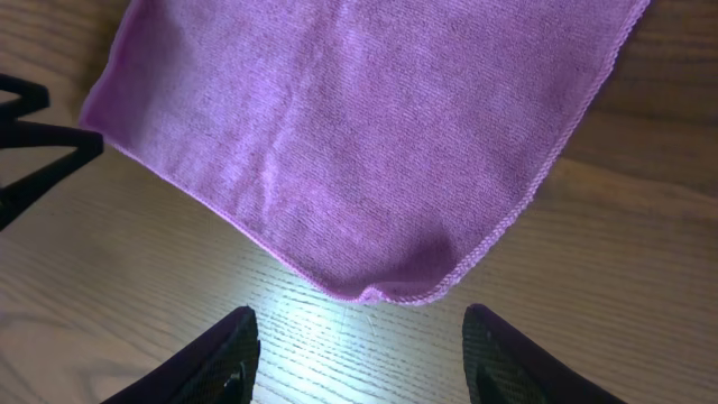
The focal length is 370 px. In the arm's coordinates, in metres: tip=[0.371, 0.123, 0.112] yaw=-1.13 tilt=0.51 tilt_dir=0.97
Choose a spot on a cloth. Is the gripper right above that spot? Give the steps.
Cloth: pixel (360, 122)
Where the gripper would land: (412, 262)
Offset right in the image ≈ -0.032 m
Offset up in the image ≈ 0.082 m
Image right, in the arm's axes = (cos(yaw), sin(yaw)) = (cos(-1.13), sin(-1.13)) = (0.427, -0.904)
Image up, in the arm's axes = (-sin(yaw), cos(yaw)) = (0.904, 0.427)
Move = offset right × image right + offset up × image up = -0.032 × (0.427, -0.904) + 0.082 × (0.904, 0.427) = (0.060, 0.064) m
New position = tip + move = (0.371, 0.123) + (0.060, 0.064) = (0.431, 0.187) m
Length of the move = √(0.060² + 0.064²) = 0.088 m
Lined up (within 0.02 m)? 0.088 ≥ 0.02, so no
